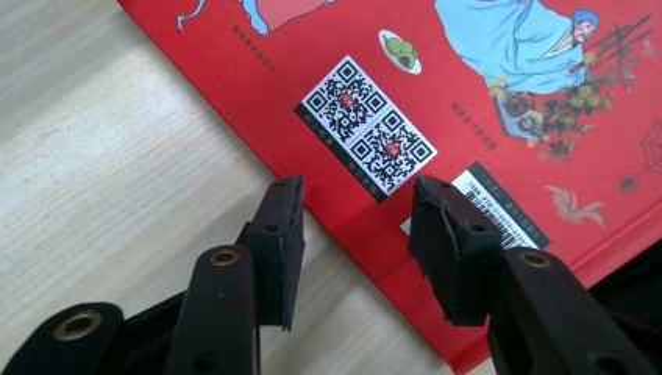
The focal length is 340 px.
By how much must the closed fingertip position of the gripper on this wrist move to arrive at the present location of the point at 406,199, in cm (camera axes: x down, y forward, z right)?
(-0.3, -1.3, 1.2)

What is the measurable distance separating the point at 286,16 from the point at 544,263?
9.0 cm

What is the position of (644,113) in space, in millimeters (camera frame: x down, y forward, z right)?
(-23, 104, 98)

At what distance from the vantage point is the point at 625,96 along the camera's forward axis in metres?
0.104

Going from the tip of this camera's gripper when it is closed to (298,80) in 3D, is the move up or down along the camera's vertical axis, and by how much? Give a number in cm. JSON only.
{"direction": "up", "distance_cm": 3.8}

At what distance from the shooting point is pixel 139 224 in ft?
0.364

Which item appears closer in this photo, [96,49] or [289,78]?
[289,78]

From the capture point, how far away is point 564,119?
0.103 m

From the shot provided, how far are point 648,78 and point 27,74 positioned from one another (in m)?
0.202

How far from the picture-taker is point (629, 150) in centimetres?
10.3

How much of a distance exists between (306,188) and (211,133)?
1.83 inches

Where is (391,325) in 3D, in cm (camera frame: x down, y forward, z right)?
(4.9, 12.0, 2.2)

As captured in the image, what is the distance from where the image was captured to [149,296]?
10.7 centimetres

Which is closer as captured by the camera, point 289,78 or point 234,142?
point 289,78

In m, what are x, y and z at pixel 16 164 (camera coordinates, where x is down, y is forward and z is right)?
(-0.007, 0.107, -0.100)

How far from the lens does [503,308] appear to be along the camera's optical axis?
65 millimetres

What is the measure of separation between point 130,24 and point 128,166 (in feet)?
0.181

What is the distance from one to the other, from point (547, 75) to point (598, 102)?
0.018m

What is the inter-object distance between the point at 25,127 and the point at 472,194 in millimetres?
145

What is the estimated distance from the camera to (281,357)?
0.111 m

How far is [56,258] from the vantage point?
0.341 ft

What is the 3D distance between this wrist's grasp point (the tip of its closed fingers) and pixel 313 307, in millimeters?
38

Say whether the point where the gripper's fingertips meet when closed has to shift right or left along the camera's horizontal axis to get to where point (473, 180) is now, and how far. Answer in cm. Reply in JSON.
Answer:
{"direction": "right", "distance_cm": 3.3}

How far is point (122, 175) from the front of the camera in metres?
0.113

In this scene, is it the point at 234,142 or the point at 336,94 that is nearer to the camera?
the point at 336,94
